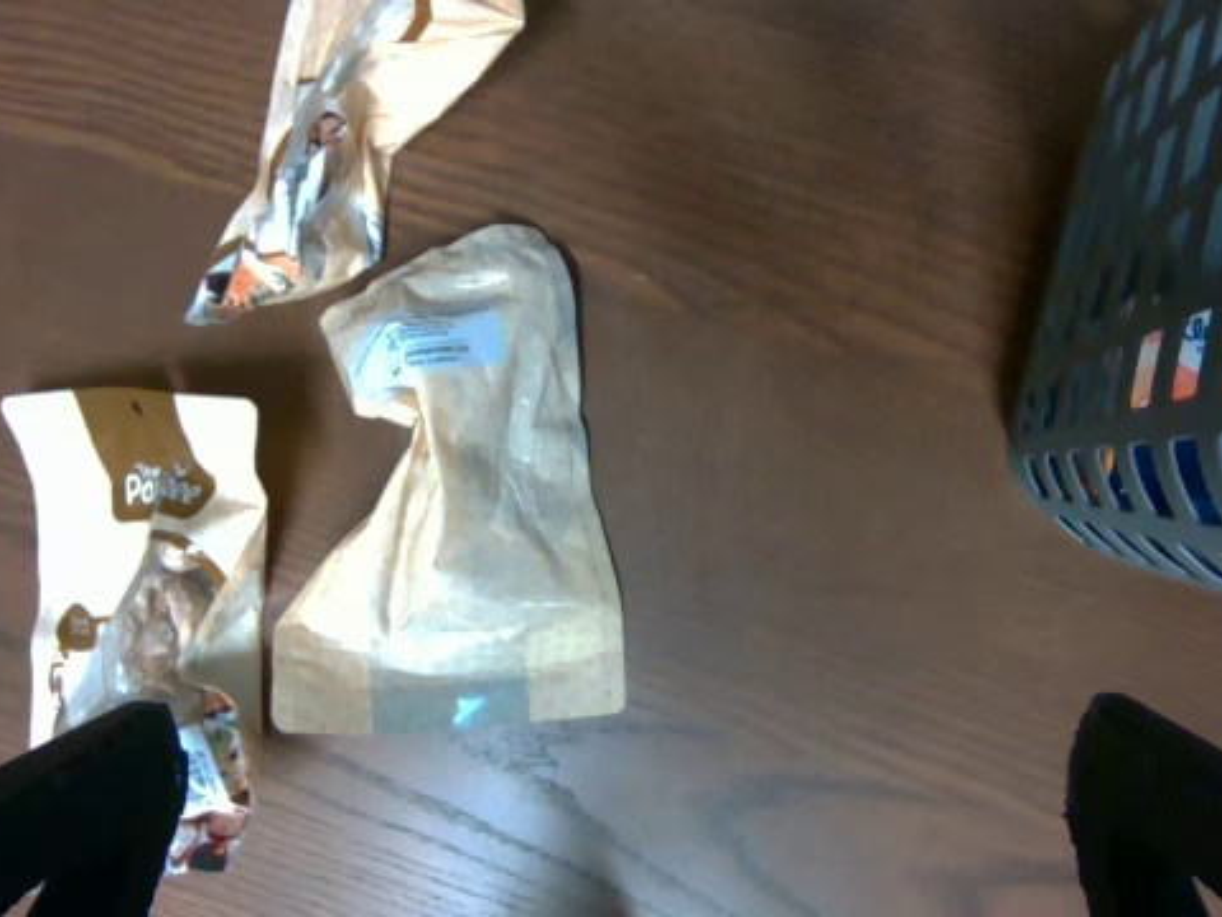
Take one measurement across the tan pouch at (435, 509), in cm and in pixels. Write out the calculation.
Real span ~ 20.7 cm
Endpoints: (418, 258), (451, 726)
Span in the image = sqrt((451 - 418)**2 + (726 - 258)**2) = 469 px
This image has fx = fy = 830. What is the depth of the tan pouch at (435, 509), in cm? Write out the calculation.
Distance = focal length * real span / span in the image = 830 * 20.7 / 469 = 36.6 cm
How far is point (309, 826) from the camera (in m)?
0.388
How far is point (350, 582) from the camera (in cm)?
34.1
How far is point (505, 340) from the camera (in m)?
0.351
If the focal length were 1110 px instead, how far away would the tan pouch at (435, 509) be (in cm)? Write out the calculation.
Distance = focal length * real span / span in the image = 1110 * 20.7 / 469 = 49.0 cm
